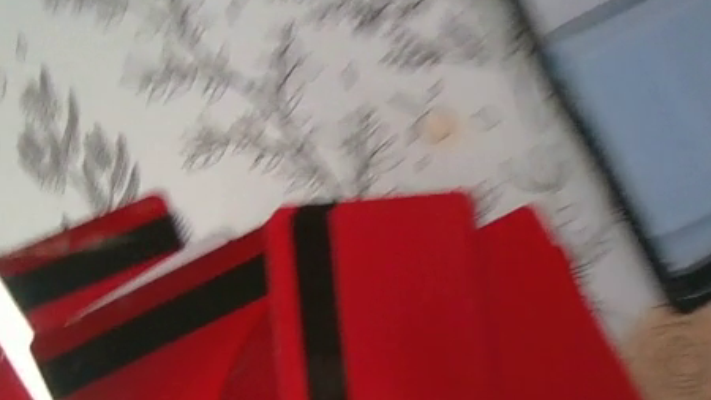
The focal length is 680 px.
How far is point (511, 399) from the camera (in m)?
0.18
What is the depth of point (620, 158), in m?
0.17
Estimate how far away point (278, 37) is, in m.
0.19
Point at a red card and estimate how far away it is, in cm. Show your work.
Position in the image: (378, 315)
Edge pixels: (279, 383), (486, 359)
Size in pixels = sqrt((486 - 279)^2 + (383 - 359)^2) = 208 px
Physical size: about 5.5 cm
Distance = focal length * physical size / size in pixels = 680 * 5.5 / 208 = 18.0 cm
